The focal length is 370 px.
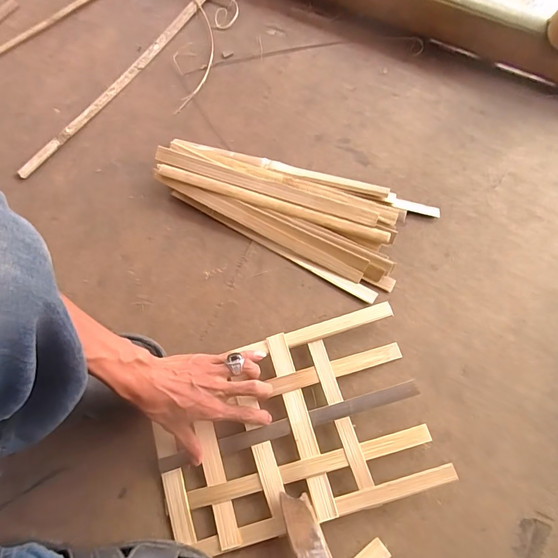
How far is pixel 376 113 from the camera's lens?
587 mm

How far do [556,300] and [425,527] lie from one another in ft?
1.135

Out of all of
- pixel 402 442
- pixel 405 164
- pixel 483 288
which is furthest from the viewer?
pixel 405 164

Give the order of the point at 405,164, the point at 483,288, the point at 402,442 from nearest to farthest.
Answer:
the point at 402,442 < the point at 483,288 < the point at 405,164

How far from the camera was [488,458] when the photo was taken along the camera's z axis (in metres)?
0.458

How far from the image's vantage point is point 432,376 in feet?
1.593

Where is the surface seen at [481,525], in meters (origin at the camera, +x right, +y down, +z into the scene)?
(0.241, 0.294, 0.436)

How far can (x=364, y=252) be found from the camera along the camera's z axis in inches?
19.98

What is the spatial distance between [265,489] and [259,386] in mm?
131

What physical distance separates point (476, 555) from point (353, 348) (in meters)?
0.272

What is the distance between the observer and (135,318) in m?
0.526

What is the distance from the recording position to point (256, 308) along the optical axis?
1.701 ft

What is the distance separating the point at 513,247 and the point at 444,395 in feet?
0.777

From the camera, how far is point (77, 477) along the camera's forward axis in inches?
18.19

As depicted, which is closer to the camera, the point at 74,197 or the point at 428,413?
the point at 428,413

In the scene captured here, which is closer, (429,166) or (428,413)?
(428,413)

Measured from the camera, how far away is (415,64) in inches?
24.29

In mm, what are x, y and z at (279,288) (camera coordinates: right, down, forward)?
(0, 14, 524)

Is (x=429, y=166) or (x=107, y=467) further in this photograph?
(x=429, y=166)

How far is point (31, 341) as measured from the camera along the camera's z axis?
0.597 feet

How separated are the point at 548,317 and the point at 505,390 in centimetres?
11.9

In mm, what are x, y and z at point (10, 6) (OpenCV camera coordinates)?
(-478, -484, 649)

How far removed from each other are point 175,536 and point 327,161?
0.550 meters
